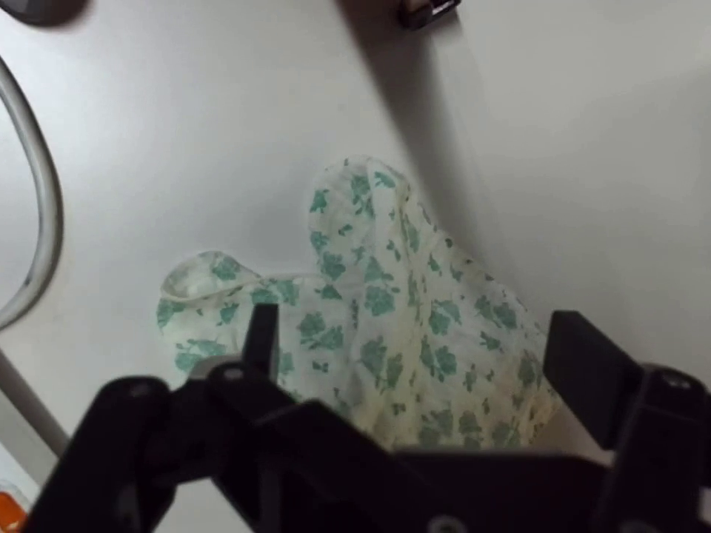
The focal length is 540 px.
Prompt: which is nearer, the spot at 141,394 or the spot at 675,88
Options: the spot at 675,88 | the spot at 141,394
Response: the spot at 141,394

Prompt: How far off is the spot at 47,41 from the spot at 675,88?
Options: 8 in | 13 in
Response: 13 in

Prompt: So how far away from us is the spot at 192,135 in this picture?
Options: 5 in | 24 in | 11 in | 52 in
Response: 11 in

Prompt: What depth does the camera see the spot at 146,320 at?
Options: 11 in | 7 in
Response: 11 in

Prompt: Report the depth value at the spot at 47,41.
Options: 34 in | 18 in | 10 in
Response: 10 in

